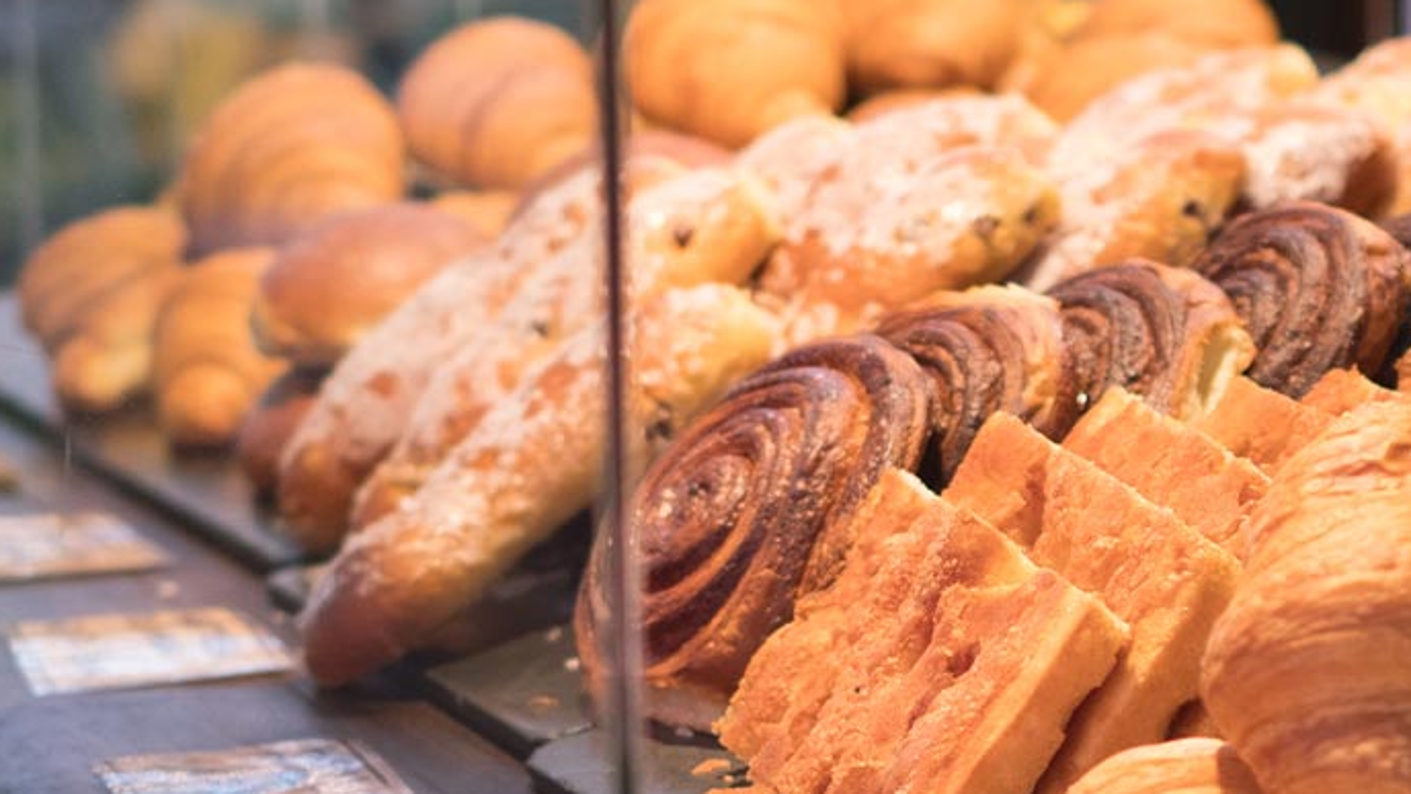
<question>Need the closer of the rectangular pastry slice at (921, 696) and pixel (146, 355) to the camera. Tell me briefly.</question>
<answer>The rectangular pastry slice at (921, 696), it seems.</answer>
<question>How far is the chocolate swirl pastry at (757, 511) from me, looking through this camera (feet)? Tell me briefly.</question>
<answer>I'd say 4.1 ft.</answer>
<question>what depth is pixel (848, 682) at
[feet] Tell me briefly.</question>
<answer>It's 4.0 ft away.</answer>
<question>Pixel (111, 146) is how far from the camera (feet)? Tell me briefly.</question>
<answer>Approximately 4.6 ft.</answer>
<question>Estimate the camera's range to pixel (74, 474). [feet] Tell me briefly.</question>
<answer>Approximately 4.6 ft.</answer>
